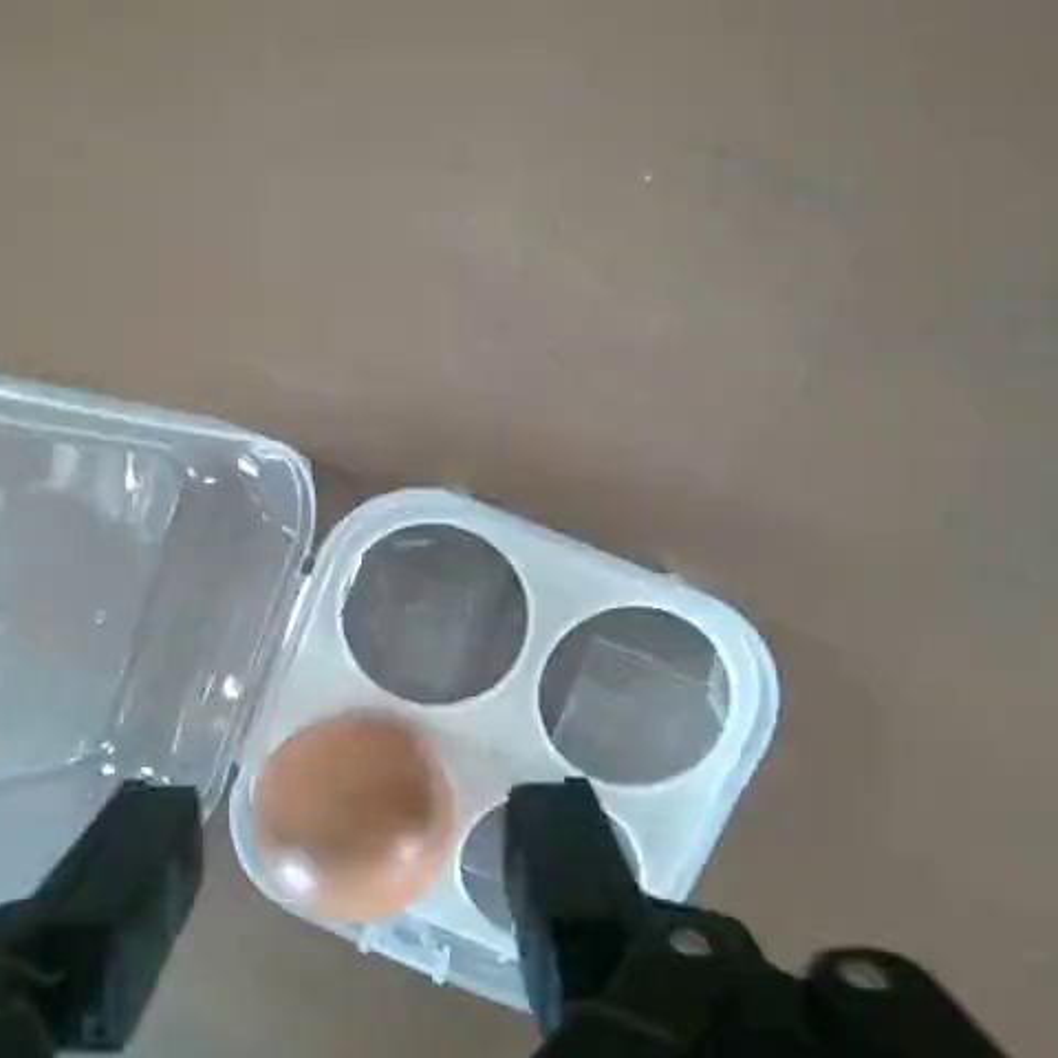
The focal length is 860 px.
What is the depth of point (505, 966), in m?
0.199
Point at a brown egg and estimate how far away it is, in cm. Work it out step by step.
Position in the image: (353, 805)
Opposite edges: (263, 863), (443, 774)
Span in the image = √((443 − 263)² + (863 − 774)²) = 201 px
True span ≈ 4.2 cm
Depth = focal length × true span / span in the image = 860 × 4.2 / 201 = 18.0 cm
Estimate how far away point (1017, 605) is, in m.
0.202
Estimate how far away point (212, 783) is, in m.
0.189
